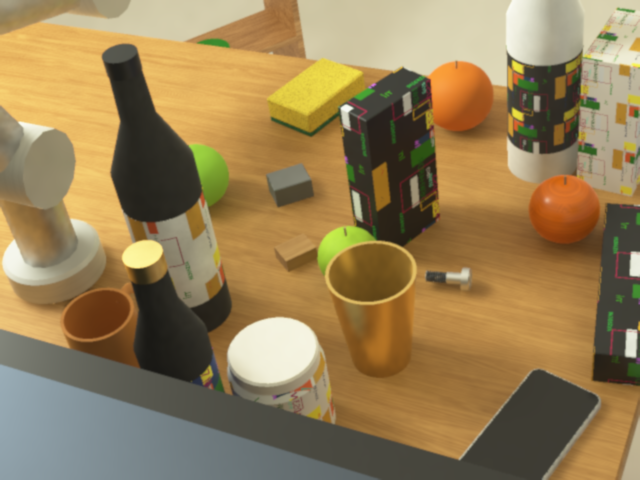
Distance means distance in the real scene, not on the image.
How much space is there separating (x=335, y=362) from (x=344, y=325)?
0.07 m

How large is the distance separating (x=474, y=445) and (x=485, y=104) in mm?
449

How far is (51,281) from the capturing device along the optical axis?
106.3cm

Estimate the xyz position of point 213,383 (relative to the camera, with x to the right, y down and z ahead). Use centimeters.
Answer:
(-8.7, 11.7, 84.8)

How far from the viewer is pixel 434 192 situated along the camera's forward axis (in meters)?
1.08

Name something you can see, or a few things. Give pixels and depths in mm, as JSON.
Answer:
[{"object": "block", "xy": [296, 252], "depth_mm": 1074}, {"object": "jar", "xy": [281, 368], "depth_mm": 844}]

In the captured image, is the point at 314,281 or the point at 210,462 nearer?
the point at 210,462

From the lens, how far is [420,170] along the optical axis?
3.422ft

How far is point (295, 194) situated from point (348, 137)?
0.18 m

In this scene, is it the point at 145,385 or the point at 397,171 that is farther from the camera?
the point at 397,171

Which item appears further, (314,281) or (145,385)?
(314,281)

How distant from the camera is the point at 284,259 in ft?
3.50

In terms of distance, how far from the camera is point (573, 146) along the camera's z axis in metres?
1.11

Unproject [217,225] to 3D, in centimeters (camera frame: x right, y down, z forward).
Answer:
(-11.3, -1.6, 114.6)

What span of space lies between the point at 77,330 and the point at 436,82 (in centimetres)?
49.4

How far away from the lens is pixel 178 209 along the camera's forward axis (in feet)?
3.03

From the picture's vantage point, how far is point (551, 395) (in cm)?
90.4

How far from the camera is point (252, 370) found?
0.85 metres
